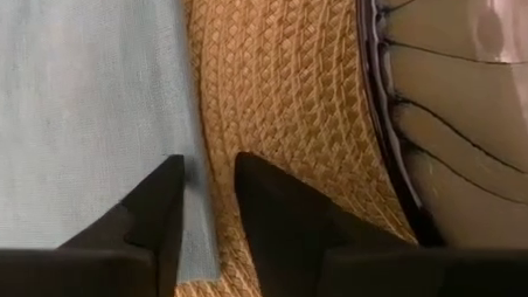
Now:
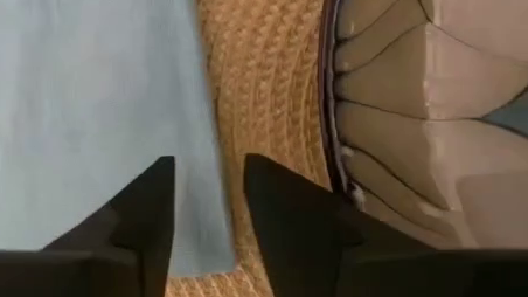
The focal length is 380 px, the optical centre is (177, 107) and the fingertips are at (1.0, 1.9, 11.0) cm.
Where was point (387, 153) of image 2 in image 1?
[452, 108]
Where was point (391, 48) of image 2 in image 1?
out of view
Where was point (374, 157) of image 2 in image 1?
[435, 113]
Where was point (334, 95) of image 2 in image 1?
[380, 37]
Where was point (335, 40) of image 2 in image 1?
out of view
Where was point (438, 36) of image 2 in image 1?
out of view
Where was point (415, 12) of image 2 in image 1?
out of view
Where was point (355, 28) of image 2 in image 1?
out of view
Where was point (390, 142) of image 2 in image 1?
[455, 93]
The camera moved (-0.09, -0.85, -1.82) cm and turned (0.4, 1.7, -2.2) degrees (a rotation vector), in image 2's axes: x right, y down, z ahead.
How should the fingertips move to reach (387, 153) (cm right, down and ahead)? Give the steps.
In image 1: (452, 108)
Lens distortion: small
With the camera's turn undone = (452, 108) rotated by (-0.4, -1.7, 2.2) degrees = (435, 121)
Disparity in x = 435 − 387 = 48 px
Pixels from centre = 435 − 177 = 258 px
Depth = (focal length × move right − pixels from centre × move ahead) / disparity = (380 × (-0.09) − 258 × (-1.82)) / 48 = (-34.2 − (-469.56)) / 48 = 435.36 / 48 = 9.1 cm
Right of the camera = (x − centre x) × depth / focal length = (387 − 177) × 9.1 / 380 = 5.0 cm
Down from the camera = (y − centre y) × depth / focal length = (153 − 107) × 9.1 / 380 = 1.1 cm
Offset = (right, down, depth) − fingertips = (5.0, 1.1, 9.1) − (1.0, 1.9, 11.0) = (4.0, -0.8, -1.9) cm
Would the fingertips close on that exact spot? maybe
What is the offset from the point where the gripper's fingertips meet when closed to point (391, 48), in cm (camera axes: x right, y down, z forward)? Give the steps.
In image 1: out of view, so can't triangulate
Depth by eye ≈ 9.3 cm
Right of the camera = (x − centre x) × depth / focal length = (391 − 177) × 9.3 / 380 = 5.2 cm
Down from the camera = (y − centre y) × depth / focal length = (48 − 107) × 9.3 / 380 = -1.4 cm
Offset = (right, down, depth) − fingertips = (5.2, -1.4, 9.3) − (1.0, 1.9, 11.0) = (4.2, -3.3, -1.7) cm
Would the fingertips close on that exact spot? no
